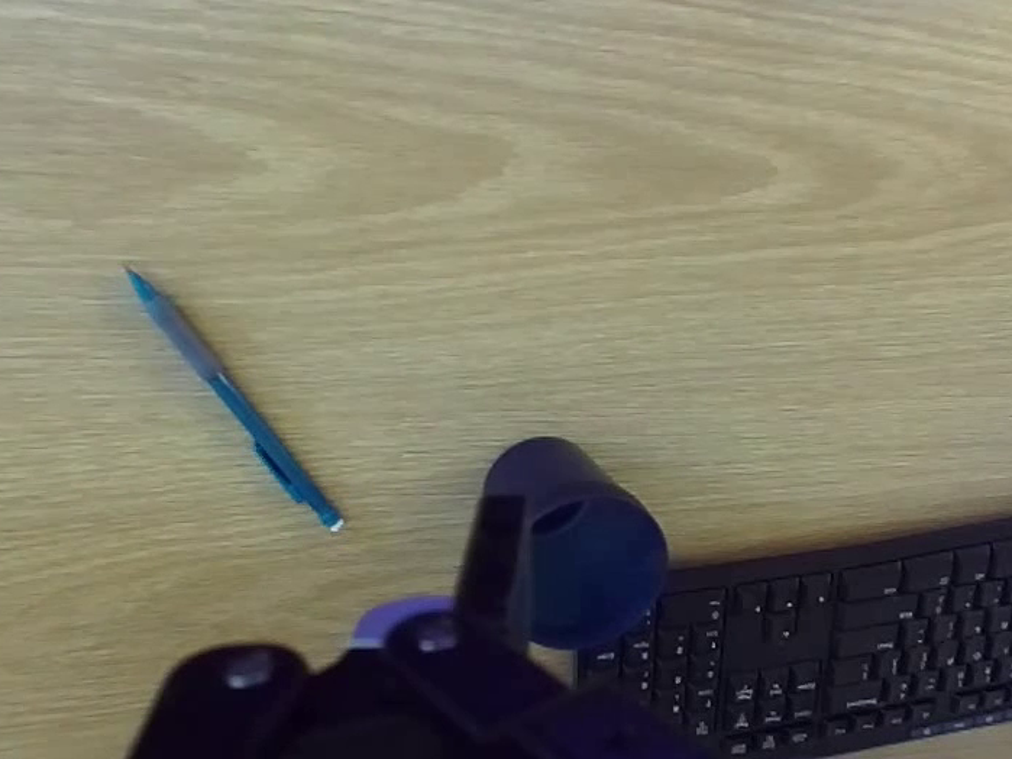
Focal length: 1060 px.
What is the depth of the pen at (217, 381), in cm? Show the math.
Physical size ≈ 14.5 cm
Endpoints: (127, 266), (335, 531)
Size in the image = √((335 - 127)² + (531 - 266)²) = 337 px
Distance = focal length × physical size / size in the image = 1060 × 14.5 / 337 = 45.6 cm
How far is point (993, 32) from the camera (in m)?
0.489
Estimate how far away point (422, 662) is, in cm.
11.1
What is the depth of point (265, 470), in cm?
47.2
